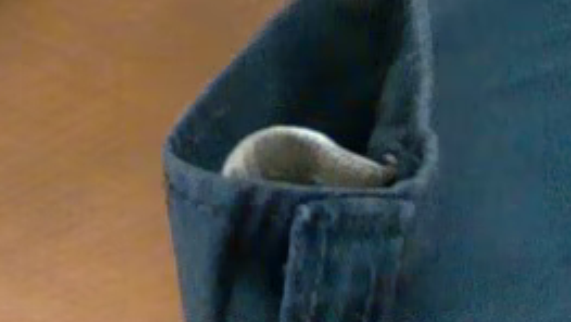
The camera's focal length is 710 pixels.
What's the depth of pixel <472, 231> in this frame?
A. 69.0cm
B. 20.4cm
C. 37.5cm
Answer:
B
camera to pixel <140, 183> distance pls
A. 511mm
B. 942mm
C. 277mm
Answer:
C
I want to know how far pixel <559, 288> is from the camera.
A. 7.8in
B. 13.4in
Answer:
A
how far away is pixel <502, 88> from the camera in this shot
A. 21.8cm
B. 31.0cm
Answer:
A
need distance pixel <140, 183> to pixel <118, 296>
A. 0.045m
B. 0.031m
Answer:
A
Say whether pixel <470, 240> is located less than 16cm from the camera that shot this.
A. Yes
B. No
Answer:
B
